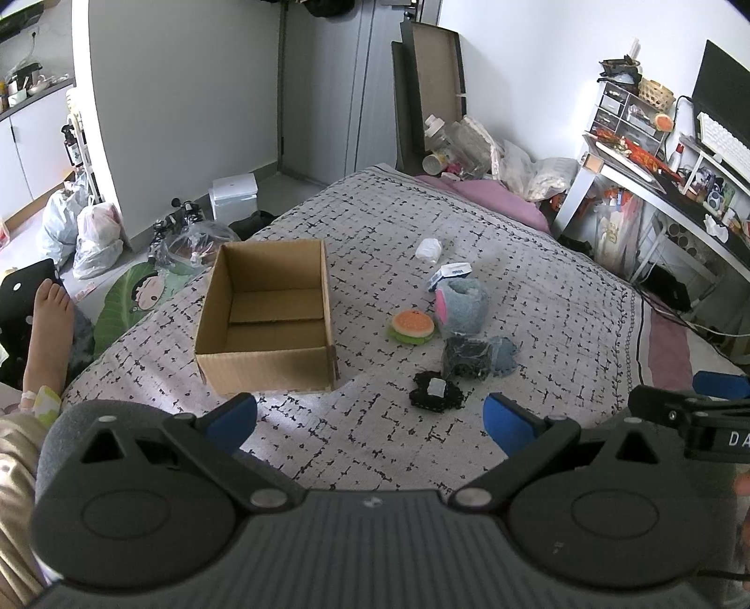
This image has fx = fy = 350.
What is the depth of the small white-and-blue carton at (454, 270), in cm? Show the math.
Real size ≈ 7.1 cm
Opposite edges: (428, 282), (469, 264)
Apparent size = sqrt((469 - 428)^2 + (282 - 264)^2) = 45 px
Depth = focal length * real size / apparent size = 350 * 7.1 / 45 = 55.2 cm
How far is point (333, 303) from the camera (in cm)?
52.8
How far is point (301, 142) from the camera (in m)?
1.576
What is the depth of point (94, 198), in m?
1.048
